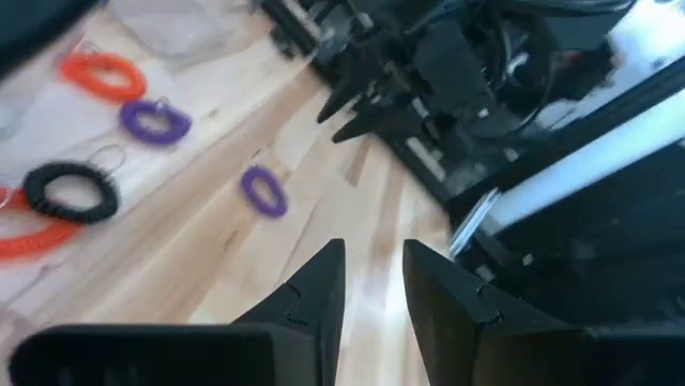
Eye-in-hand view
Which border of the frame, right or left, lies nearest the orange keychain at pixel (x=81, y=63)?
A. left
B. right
A
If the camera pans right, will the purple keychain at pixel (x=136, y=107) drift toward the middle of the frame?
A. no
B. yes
A
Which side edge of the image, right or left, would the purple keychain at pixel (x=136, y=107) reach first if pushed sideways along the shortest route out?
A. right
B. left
B
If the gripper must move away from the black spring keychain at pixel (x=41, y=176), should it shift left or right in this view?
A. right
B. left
A
